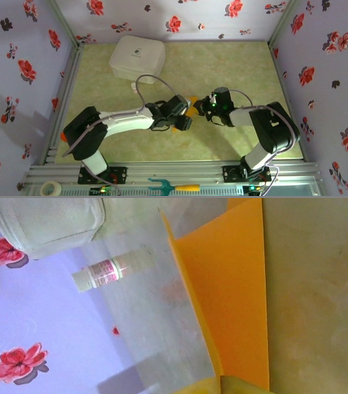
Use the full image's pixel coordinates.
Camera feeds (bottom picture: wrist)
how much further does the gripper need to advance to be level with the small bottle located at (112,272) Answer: 10.2 in
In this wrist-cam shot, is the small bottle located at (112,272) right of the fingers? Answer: No
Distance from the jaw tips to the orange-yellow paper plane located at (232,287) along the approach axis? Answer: 1.3 in
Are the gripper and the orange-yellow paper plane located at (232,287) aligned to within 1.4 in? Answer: Yes
